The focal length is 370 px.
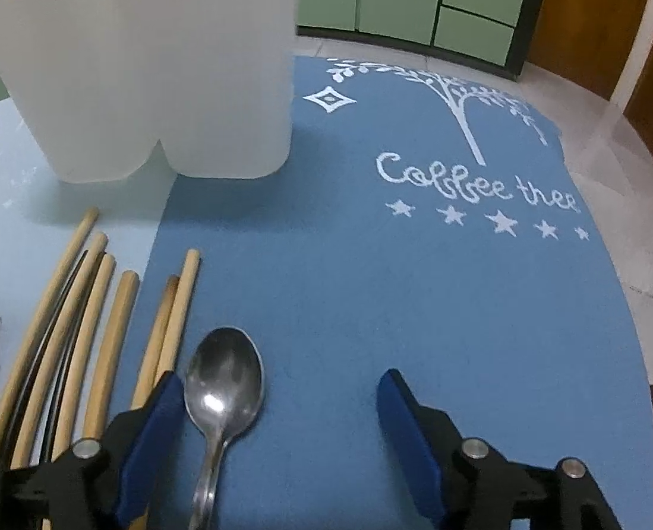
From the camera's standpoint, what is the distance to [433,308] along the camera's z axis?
0.142 metres

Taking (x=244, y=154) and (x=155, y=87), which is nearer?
(x=155, y=87)

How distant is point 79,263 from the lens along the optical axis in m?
0.139

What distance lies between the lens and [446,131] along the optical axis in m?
0.215

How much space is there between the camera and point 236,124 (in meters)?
0.149

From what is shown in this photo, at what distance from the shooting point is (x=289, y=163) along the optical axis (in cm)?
18.4

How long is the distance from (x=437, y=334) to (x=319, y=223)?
0.228 feet

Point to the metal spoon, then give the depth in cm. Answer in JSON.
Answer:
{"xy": [223, 380], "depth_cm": 10.9}

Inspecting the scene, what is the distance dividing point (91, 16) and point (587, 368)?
10.13 inches

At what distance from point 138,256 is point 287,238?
6.7 cm

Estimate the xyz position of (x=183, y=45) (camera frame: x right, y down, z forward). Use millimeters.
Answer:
(-51, -85, 113)

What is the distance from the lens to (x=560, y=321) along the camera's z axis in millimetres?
143

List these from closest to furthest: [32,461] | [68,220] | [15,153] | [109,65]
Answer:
[32,461]
[109,65]
[68,220]
[15,153]

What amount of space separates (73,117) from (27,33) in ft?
0.172

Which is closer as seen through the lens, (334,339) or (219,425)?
(219,425)

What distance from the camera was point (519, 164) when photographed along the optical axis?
0.674 feet

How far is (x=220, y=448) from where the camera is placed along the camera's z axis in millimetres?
101

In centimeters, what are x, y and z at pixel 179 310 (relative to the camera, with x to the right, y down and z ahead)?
(-5.4, 1.7, 12.7)
